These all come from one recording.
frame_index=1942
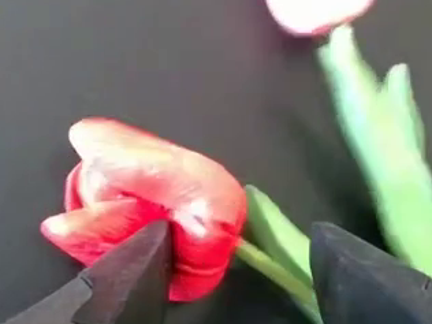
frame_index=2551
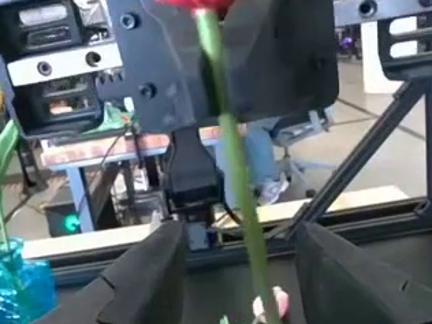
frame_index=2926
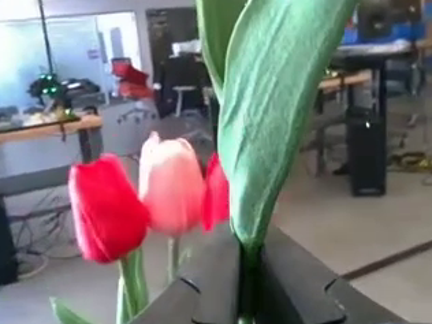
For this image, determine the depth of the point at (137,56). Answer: The camera depth at the point at (137,56) is 5083 mm.
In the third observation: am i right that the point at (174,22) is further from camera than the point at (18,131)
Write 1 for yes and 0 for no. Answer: 1
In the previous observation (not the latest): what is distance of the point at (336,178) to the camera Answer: The point at (336,178) appears at a camera distance of 626 mm.
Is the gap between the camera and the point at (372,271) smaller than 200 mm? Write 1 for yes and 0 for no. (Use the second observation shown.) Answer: 1
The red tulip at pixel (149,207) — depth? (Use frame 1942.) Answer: Measured from the camera, the red tulip at pixel (149,207) is 101 mm away.
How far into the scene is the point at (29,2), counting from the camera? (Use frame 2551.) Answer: Seen from the camera, the point at (29,2) lies at a depth of 166 mm.
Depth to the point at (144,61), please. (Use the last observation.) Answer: The point at (144,61) has a depth from the camera of 5101 mm.
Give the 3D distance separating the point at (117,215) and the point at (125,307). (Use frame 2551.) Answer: A straight line from the point at (117,215) to the point at (125,307) would be 2437 mm long.
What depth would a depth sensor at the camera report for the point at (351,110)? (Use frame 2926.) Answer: The point at (351,110) lies at roughly 3985 mm from the camera.
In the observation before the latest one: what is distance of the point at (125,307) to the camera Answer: Relative to the camera, the point at (125,307) sits at a depth of 63 mm.
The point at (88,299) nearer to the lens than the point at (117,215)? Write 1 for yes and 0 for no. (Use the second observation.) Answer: 1
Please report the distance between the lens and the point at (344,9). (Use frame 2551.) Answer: Measured from the camera, the point at (344,9) is 155 mm away.
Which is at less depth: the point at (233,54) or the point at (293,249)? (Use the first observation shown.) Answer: In the depth comparison of the point at (233,54) and the point at (293,249), the closer one is the point at (293,249).
